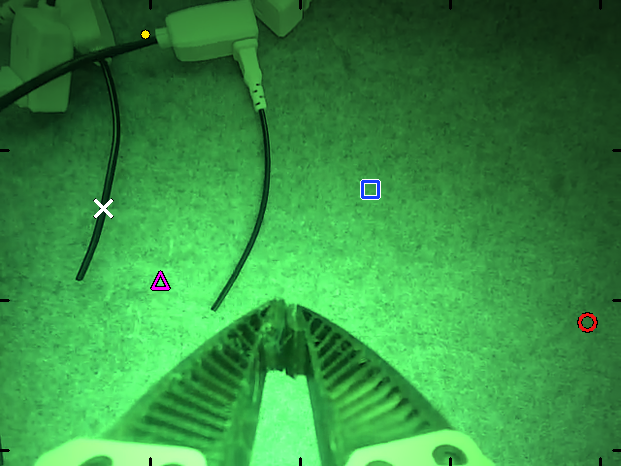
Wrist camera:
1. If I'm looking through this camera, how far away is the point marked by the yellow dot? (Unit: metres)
about 0.273 meters
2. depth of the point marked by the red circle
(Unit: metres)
about 0.287 meters
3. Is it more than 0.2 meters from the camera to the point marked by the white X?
yes
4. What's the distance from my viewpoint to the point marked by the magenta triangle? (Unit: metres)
about 0.268 meters
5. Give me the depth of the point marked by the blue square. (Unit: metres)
about 0.280 meters
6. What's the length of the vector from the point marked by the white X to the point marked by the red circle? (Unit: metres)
about 0.313 meters
